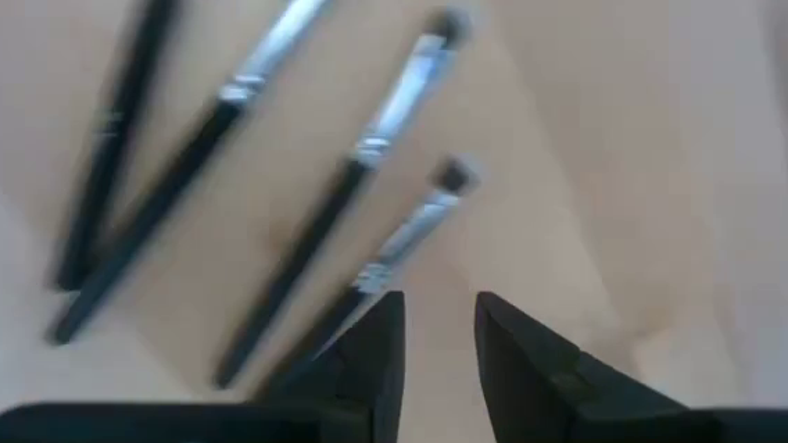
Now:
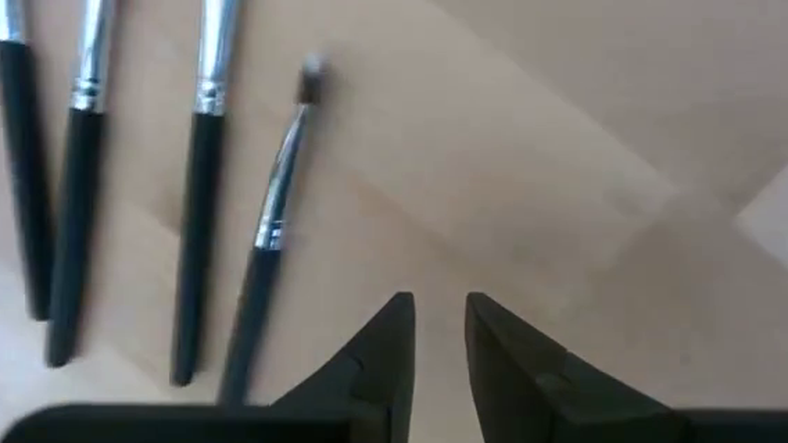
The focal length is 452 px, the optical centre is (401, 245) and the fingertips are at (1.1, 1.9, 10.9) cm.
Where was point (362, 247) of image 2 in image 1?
[439, 311]
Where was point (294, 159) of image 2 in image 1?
[431, 229]
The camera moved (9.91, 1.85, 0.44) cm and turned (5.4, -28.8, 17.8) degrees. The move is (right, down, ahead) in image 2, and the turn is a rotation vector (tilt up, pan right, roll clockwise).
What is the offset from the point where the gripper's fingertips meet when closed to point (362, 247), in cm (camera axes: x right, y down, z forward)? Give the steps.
In image 1: (439, 311)
Lens distortion: small
With the camera's turn undone = (439, 311) rotated by (-5.4, 28.8, -17.8) degrees = (734, 315)
Disparity in x = 734 − 362 = 372 px
Pixels from centre = 734 − 401 = 333 px
Depth = (focal length × move right − pixels from centre × move ahead) / disparity = (452 × 9.91 − 333 × 0.44) / 372 = (4479.32 − 146.52) / 372 = 4332.8 / 372 = 11.6 cm
Right of the camera = (x − centre x) × depth / focal length = (362 − 401) × 11.6 / 452 = -1.0 cm
Down from the camera = (y − centre y) × depth / focal length = (247 − 245) × 11.6 / 452 = 0.1 cm
From the fingertips = (right, down, depth) − fingertips = (-1.0, 0.1, 11.6) − (1.1, 1.9, 10.9) = (-2.1, -1.8, 0.7) cm
Would closing now pinch that exact spot? maybe
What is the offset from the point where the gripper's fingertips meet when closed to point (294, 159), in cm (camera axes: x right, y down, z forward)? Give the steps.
In image 1: (431, 229)
Lens distortion: small
With the camera's turn undone = (431, 229) rotated by (-5.4, 28.8, -17.8) degrees = (685, 223)
Disparity in x = 685 − 294 = 391 px
Pixels from centre = 685 − 401 = 284 px
Depth = (focal length × move right − pixels from centre × move ahead) / disparity = (452 × 9.91 − 284 × 0.44) / 391 = (4479.32 − 124.96) / 391 = 4354.36 / 391 = 11.1 cm
Right of the camera = (x − centre x) × depth / focal length = (294 − 401) × 11.1 / 452 = -2.6 cm
Down from the camera = (y − centre y) × depth / focal length = (159 − 245) × 11.1 / 452 = -2.1 cm
From the fingertips = (right, down, depth) − fingertips = (-2.6, -2.1, 11.1) − (1.1, 1.9, 10.9) = (-3.7, -4.0, 0.2) cm
Would closing now pinch that exact spot? no
